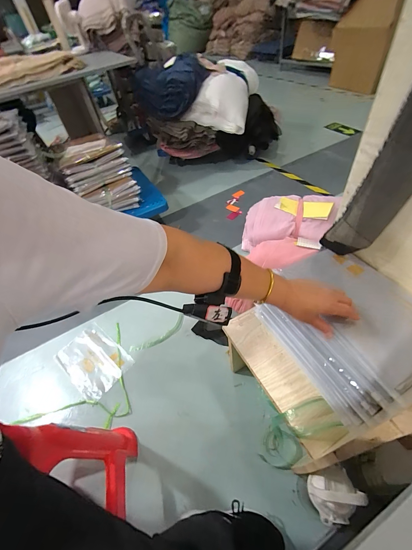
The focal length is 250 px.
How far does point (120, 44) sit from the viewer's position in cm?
153.0

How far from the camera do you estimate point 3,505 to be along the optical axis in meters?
0.292

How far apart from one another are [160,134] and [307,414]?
1728 millimetres

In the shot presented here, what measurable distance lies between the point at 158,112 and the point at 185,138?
8.33 inches

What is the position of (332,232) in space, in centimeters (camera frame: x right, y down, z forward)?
(28.8, -9.6, 57.8)

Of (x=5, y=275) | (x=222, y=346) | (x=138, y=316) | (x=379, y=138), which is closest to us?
(x=5, y=275)

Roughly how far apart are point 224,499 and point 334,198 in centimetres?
115.2

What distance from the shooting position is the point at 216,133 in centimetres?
163.9

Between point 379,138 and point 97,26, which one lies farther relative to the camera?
point 97,26

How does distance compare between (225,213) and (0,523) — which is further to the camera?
(225,213)

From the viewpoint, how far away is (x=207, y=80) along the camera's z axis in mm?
1556

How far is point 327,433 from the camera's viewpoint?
50.2 cm

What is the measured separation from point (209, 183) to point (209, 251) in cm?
168.2

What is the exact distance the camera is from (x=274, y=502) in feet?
2.228

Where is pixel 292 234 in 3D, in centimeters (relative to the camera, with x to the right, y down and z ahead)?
(38.2, -18.0, 111.8)

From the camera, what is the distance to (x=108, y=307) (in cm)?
113.4

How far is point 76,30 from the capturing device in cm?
160.2

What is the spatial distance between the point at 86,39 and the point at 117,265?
2.112m

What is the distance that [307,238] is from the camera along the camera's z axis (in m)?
1.088

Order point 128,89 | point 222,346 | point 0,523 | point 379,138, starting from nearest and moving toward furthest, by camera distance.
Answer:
point 0,523 → point 379,138 → point 222,346 → point 128,89

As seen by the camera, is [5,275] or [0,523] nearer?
[5,275]

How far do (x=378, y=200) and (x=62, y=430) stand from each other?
800 millimetres

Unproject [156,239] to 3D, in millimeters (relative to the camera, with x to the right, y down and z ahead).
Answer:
(-55, -40, 286)
